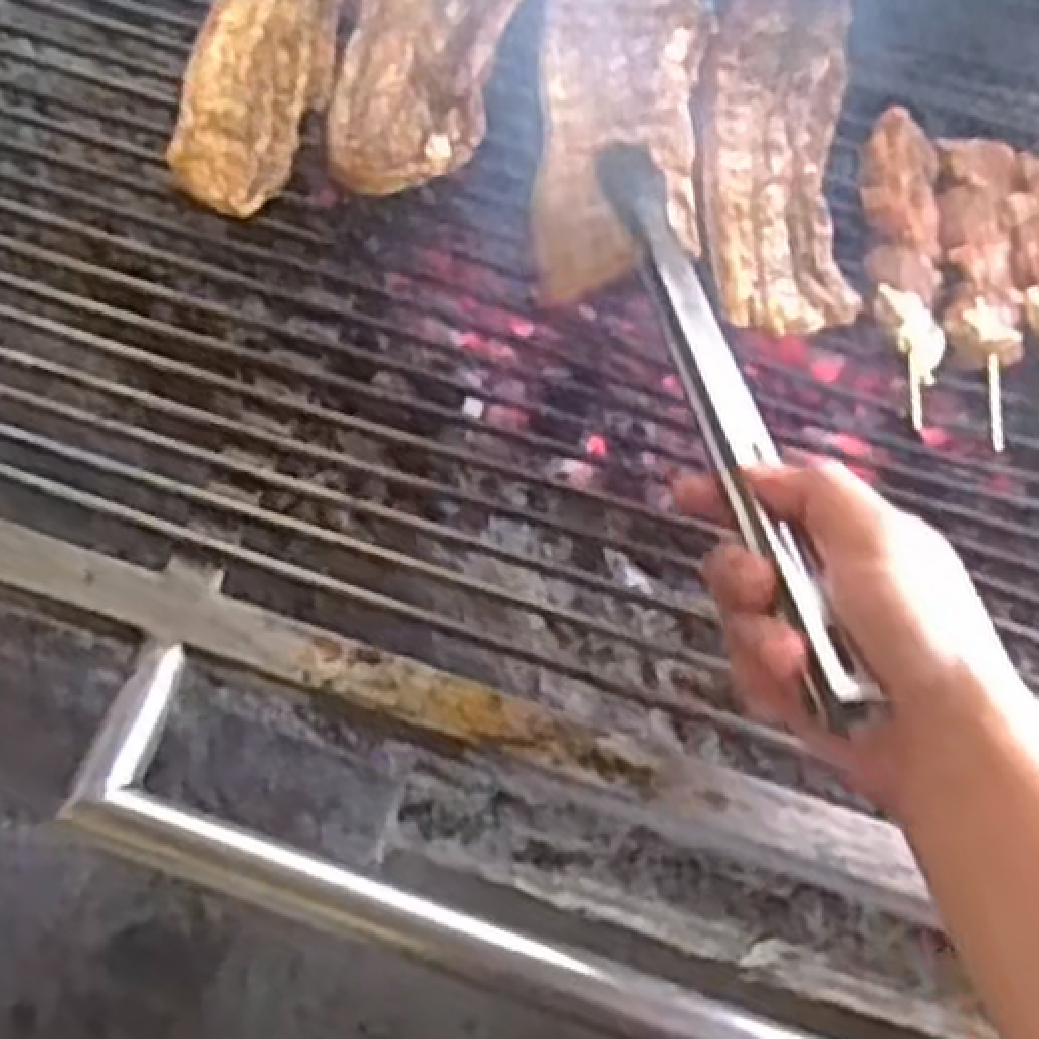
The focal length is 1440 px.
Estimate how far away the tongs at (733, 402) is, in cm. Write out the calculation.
Opposite edges: (611, 146), (856, 725)
Real span: about 26.5 cm
Apparent span = sqrt((856 - 611)^2 + (725 - 146)^2) = 629 px
Distance = focal length * real span / apparent span = 1440 * 26.5 / 629 = 60.7 cm
